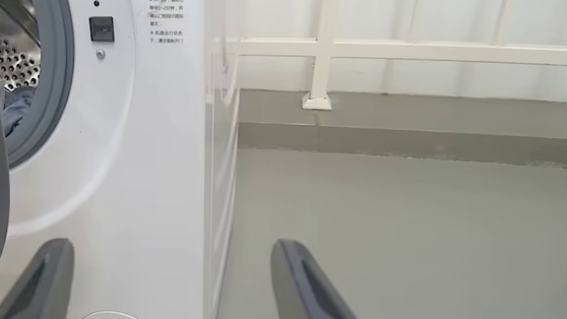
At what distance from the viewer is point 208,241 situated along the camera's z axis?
0.505 metres

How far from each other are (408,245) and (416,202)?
0.144 meters

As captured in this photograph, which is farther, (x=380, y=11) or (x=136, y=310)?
(x=380, y=11)

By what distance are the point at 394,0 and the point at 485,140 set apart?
35.3 centimetres

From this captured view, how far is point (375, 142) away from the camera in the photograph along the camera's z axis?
46.33 inches

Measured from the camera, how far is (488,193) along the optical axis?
108.3 cm

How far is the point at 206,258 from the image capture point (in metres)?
0.502

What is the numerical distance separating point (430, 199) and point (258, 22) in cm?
51.6

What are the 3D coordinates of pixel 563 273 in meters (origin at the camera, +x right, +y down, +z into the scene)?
(0.418, 0.176, 0.878)

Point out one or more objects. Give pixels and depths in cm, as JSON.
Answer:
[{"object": "washing machine", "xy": [158, 164], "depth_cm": 43.7}, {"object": "white railing", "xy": [473, 52], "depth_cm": 117.9}]

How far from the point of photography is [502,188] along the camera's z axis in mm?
1110

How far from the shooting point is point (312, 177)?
3.582 feet

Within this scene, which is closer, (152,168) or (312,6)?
(152,168)

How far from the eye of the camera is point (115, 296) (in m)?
0.514

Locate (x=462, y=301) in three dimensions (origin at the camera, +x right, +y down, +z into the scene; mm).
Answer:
(250, 205, 794)

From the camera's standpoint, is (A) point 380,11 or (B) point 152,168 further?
(A) point 380,11

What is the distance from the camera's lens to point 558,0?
1175 mm

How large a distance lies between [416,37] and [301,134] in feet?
1.063
